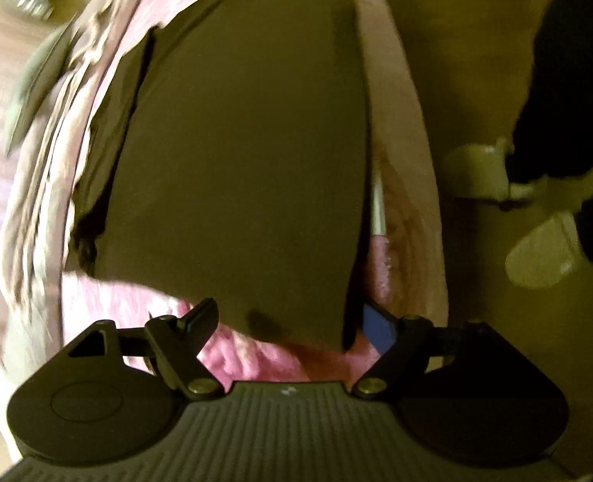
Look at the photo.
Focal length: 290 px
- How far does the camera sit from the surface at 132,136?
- 0.363 m.
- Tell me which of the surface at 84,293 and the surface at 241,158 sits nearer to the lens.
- The surface at 241,158.
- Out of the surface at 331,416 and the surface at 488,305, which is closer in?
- The surface at 331,416.
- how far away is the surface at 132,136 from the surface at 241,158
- 0.265 m.
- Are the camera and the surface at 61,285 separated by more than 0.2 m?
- Yes.
